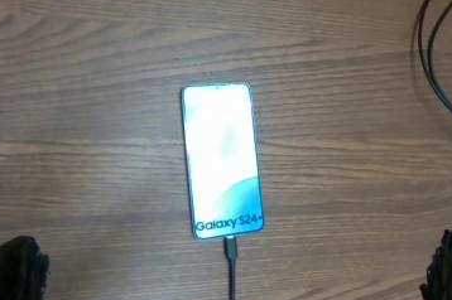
The gap from the gripper tips to the phone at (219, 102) is around 34 centimetres.
